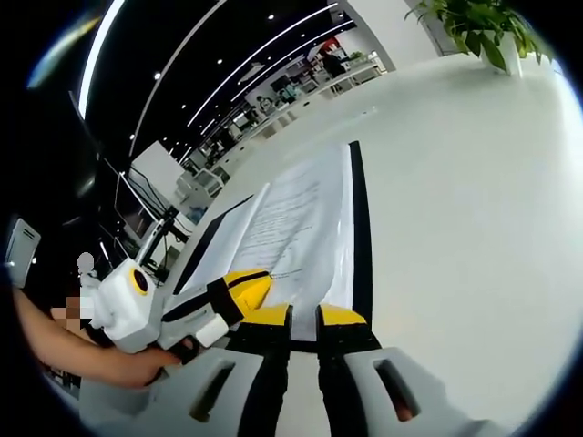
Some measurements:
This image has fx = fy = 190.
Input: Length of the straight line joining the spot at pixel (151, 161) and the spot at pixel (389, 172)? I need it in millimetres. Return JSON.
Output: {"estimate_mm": 4870}
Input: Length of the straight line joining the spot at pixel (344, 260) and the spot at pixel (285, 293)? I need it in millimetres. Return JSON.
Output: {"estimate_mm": 60}
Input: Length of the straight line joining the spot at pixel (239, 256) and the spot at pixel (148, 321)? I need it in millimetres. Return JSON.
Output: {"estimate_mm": 170}
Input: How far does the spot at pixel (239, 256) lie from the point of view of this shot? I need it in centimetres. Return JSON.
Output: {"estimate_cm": 27.0}
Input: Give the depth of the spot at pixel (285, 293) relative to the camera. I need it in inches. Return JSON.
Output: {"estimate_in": 6.4}
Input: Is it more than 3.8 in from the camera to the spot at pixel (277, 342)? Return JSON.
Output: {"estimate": false}
